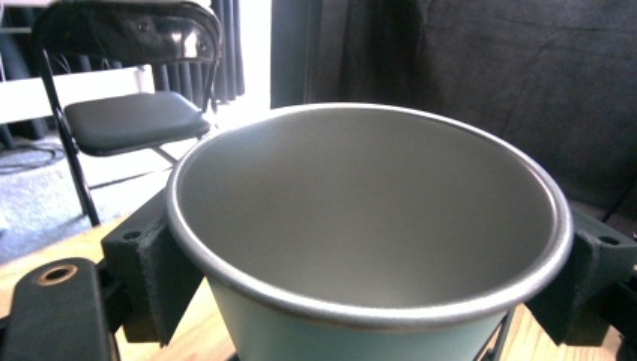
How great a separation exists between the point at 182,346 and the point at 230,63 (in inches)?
88.05

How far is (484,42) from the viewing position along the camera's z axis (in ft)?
3.50

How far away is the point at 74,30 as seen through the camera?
0.73 metres

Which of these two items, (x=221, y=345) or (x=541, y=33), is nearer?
(x=221, y=345)

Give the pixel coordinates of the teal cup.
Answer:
(361, 226)

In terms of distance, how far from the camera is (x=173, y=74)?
1.98 meters

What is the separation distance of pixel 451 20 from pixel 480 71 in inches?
7.95

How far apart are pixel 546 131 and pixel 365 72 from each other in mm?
705

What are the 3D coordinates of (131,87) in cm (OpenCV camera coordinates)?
(-92.5, -45.9, 160.1)

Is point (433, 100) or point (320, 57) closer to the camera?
point (433, 100)

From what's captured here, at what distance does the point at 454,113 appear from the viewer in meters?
1.19

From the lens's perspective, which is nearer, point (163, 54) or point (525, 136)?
point (163, 54)

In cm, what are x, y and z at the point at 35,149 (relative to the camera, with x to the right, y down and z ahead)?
(-143.0, -15.7, 163.2)

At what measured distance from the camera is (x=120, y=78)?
5.082ft

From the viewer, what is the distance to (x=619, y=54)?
0.89 metres

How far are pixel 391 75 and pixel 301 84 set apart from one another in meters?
0.38

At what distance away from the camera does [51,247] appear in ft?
1.01

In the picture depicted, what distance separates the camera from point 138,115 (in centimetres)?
100.3
